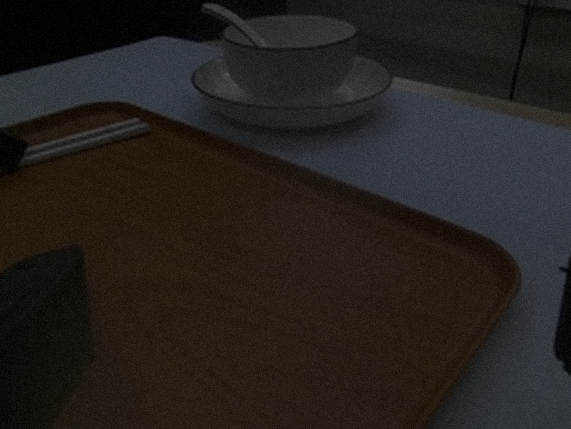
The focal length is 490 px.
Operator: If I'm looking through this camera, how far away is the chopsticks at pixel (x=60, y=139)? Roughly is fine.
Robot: approx. 40 centimetres
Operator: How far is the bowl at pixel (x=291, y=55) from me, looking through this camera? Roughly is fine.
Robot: approx. 38 centimetres
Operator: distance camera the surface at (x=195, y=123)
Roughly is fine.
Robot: approx. 43 centimetres
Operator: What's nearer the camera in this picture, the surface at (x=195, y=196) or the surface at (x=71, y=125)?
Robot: the surface at (x=195, y=196)
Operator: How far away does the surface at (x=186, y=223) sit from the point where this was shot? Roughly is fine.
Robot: approx. 29 centimetres
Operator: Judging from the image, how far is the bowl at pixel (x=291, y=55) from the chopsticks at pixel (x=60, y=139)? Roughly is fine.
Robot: approx. 20 centimetres
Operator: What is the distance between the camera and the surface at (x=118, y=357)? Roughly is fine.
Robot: approx. 21 centimetres
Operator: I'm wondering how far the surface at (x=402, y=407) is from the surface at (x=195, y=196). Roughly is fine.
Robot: approx. 19 centimetres
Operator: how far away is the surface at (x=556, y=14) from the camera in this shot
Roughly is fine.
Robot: approx. 136 centimetres
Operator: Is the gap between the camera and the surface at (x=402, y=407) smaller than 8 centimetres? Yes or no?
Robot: no
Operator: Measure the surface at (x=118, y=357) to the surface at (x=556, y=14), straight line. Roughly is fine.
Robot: approx. 153 centimetres
